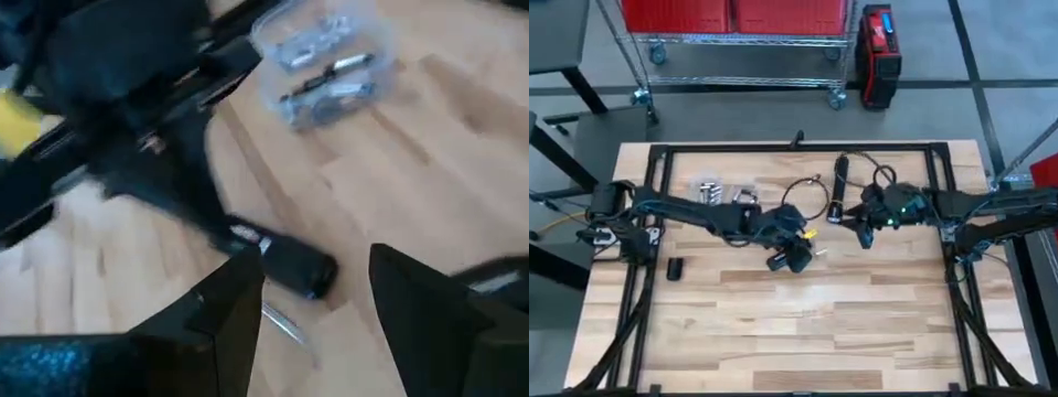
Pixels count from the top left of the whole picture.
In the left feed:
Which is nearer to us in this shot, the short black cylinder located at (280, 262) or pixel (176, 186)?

Pixel (176, 186).

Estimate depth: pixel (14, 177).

166 millimeters.

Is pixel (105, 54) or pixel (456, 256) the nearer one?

Pixel (105, 54).

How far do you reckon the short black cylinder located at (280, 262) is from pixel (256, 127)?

200 millimeters.

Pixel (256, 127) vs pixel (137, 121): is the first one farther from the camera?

Yes.

